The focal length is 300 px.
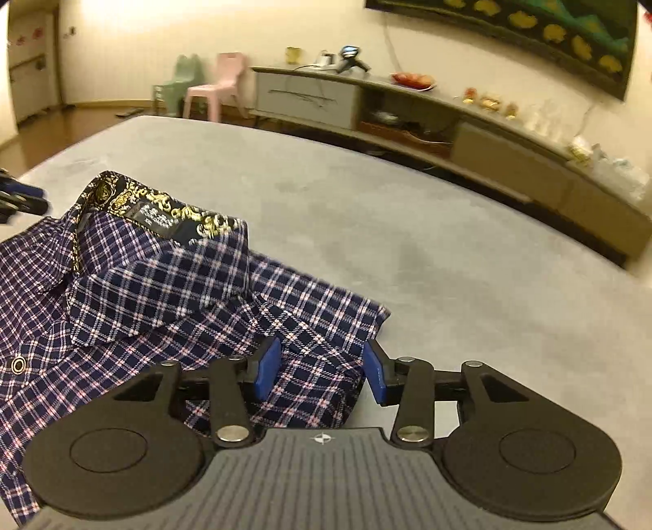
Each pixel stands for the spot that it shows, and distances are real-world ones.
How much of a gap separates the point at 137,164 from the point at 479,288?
0.396 m

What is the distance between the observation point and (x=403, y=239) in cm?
24.6

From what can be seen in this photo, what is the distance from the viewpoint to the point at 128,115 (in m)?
2.071

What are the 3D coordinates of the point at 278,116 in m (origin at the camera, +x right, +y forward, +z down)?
(-0.220, 1.493, -0.845)

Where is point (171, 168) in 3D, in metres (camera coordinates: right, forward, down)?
(-0.170, 0.311, -0.121)

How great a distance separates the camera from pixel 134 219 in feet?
0.686

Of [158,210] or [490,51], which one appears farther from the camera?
[490,51]

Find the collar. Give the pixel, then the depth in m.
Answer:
(162, 212), 0.217 m

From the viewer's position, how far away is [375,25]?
123.8 centimetres

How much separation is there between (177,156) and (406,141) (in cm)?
123.8

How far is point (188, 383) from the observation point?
0.081 meters

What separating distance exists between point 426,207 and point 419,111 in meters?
1.325

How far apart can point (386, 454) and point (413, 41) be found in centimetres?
178.1

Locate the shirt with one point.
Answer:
(162,294)

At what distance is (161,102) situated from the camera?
1.800 metres

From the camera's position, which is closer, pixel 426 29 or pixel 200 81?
pixel 426 29

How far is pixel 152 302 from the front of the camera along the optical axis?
0.561ft

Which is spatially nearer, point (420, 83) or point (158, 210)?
point (158, 210)

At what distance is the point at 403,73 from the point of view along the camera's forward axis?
1.303 meters
